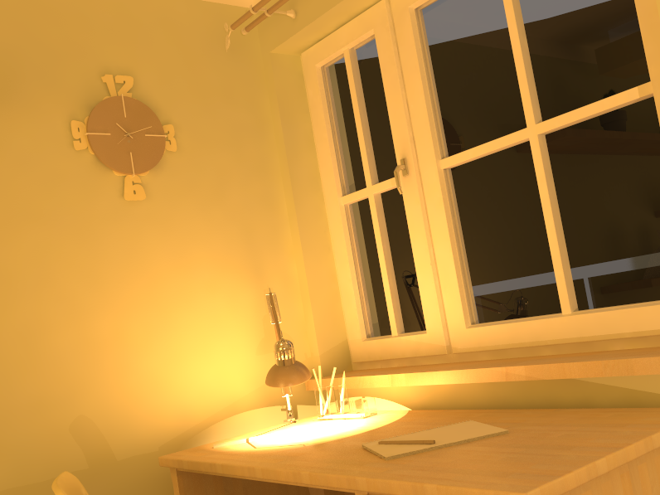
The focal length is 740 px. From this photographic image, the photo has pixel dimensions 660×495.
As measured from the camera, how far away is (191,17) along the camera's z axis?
274cm

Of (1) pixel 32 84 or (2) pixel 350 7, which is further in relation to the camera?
(2) pixel 350 7

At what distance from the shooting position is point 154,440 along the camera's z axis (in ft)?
7.75

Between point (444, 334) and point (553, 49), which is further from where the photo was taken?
point (444, 334)

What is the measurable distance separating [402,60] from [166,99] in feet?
2.75

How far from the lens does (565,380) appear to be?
1911 mm

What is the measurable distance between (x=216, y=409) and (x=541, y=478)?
1.49 meters

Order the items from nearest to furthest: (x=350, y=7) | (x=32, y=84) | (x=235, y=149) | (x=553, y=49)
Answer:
(x=553, y=49) → (x=32, y=84) → (x=350, y=7) → (x=235, y=149)

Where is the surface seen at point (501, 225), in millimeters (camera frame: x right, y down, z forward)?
(522, -66, 2234)

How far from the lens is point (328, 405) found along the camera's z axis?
2.46m

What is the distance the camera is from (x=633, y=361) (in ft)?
5.59

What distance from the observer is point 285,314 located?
108 inches

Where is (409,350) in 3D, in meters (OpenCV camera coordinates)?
(0.28, 0.36, 2.55)

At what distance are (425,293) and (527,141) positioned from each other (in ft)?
2.05

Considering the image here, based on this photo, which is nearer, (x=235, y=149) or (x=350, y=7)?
(x=350, y=7)

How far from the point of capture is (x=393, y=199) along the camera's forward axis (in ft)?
8.52

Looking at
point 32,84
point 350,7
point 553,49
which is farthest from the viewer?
point 350,7

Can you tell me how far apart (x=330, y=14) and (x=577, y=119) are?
1.02m

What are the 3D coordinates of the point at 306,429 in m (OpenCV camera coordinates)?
(-0.07, 0.57, 2.27)

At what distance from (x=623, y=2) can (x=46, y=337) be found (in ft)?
6.13

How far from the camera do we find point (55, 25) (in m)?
2.42

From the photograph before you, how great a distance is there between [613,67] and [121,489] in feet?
6.16

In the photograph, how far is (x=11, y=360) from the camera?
2149 mm
